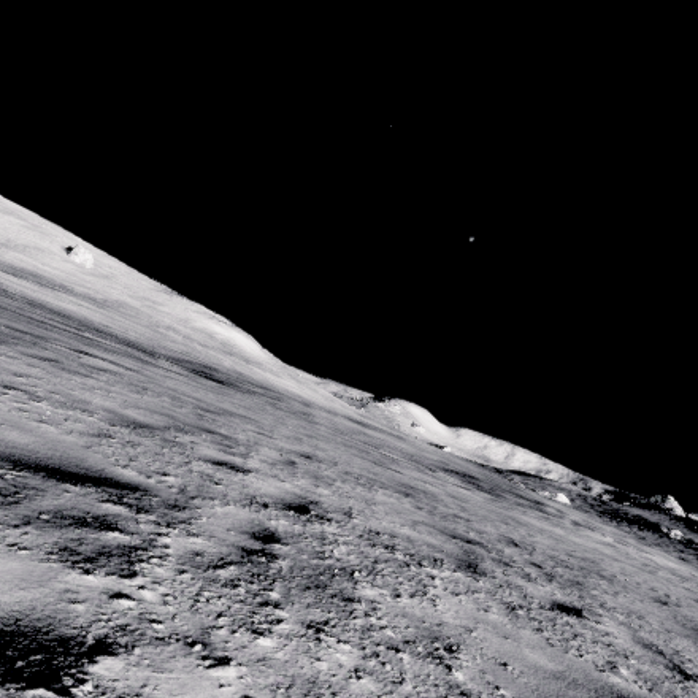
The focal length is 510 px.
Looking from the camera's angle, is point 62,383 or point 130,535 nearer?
point 130,535

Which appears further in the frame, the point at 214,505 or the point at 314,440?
the point at 314,440

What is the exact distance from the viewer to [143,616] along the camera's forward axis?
2.07 m

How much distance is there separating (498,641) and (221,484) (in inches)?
104

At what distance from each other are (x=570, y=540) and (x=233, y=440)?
12.5 m

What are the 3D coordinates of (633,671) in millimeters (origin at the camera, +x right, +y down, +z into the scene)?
(2420, 2772, 4425)

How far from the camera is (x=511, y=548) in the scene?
343 inches

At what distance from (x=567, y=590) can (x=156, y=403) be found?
6510 mm

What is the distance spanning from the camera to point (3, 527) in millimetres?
2272

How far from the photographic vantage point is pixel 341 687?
2.20m

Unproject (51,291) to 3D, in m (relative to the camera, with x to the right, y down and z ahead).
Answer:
(-21.53, -4.08, 35.56)

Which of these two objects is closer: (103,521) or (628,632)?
(103,521)

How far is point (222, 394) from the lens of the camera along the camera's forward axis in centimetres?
1526

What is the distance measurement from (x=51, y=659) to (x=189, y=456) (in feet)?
12.4

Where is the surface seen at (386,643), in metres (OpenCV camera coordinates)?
(0.20, 1.67, 2.84)

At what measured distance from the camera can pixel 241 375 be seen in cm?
4074

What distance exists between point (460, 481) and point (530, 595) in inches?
688

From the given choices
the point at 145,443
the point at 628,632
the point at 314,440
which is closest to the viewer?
the point at 145,443

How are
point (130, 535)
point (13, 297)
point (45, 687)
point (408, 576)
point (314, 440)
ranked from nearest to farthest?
point (45, 687) → point (130, 535) → point (408, 576) → point (314, 440) → point (13, 297)

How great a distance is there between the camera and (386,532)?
5.73 metres

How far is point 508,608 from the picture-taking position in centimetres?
473

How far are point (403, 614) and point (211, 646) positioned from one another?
172cm

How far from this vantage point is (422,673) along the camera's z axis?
2672mm
